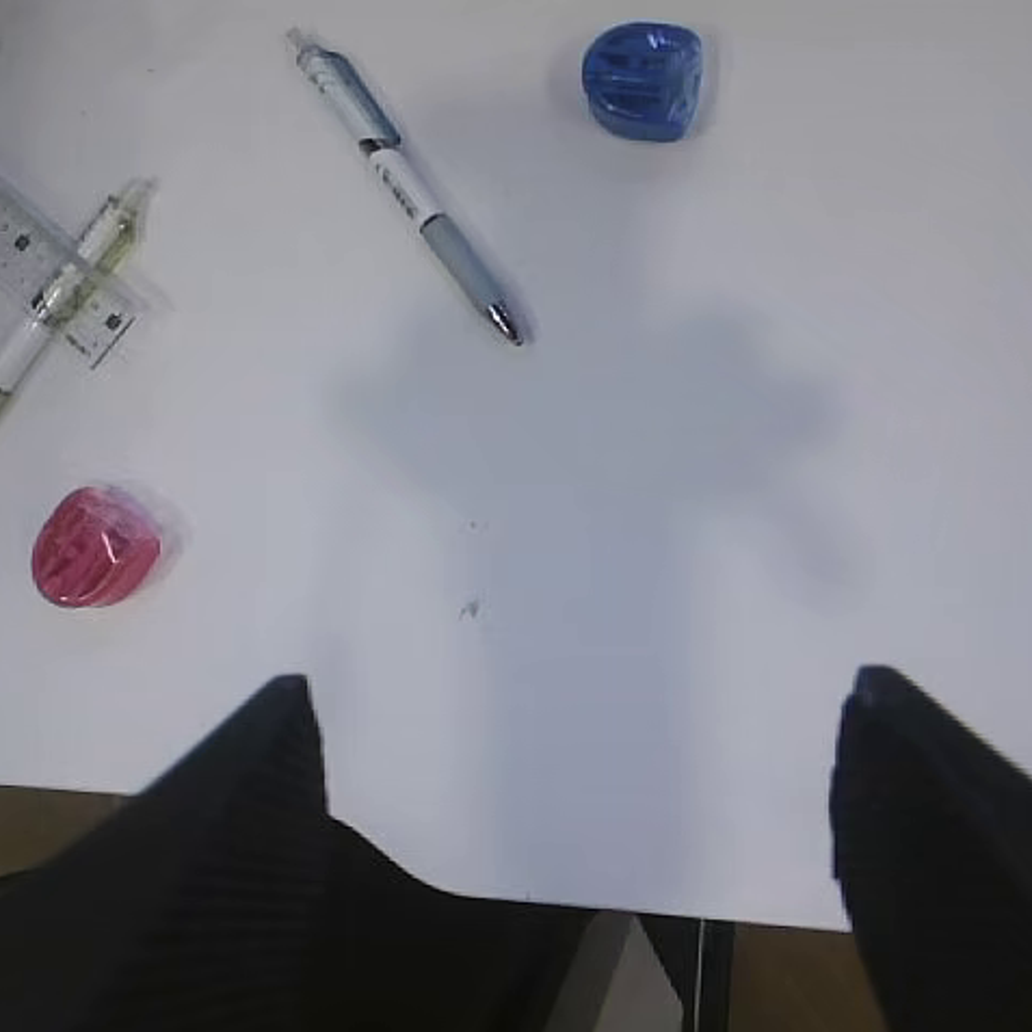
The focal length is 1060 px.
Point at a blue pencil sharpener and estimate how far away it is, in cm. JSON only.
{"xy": [643, 70], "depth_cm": 37.1}
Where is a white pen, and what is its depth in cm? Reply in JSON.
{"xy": [109, 236], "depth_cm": 40.2}
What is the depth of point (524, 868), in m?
0.363
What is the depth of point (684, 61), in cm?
36.8
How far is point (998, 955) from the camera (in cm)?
8.0
